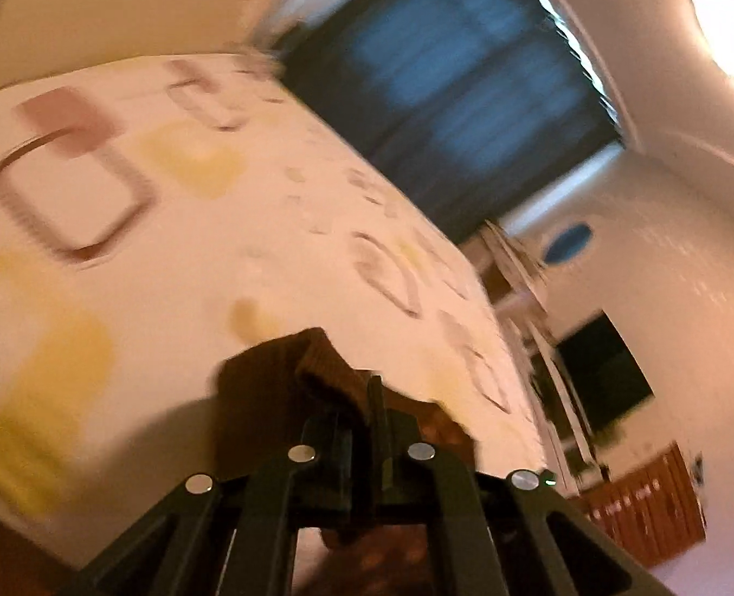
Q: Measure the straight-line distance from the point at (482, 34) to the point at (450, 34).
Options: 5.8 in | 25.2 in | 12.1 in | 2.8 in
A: 12.1 in
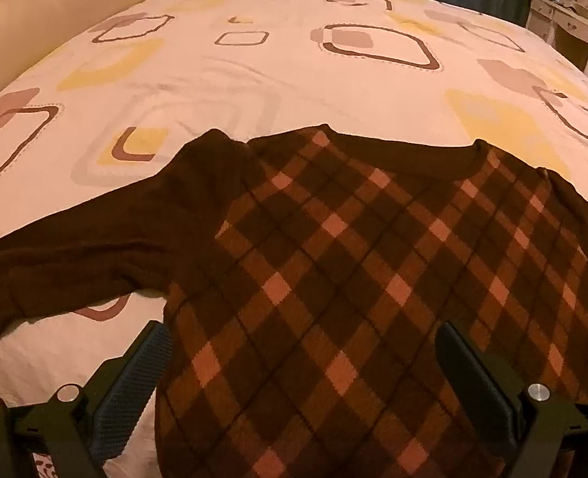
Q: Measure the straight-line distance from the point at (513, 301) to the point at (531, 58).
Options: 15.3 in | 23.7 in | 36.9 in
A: 36.9 in
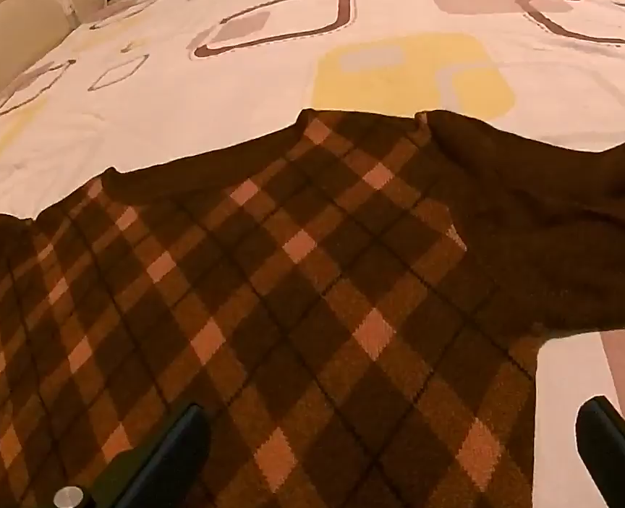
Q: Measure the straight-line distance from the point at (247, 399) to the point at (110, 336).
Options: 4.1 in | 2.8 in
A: 4.1 in
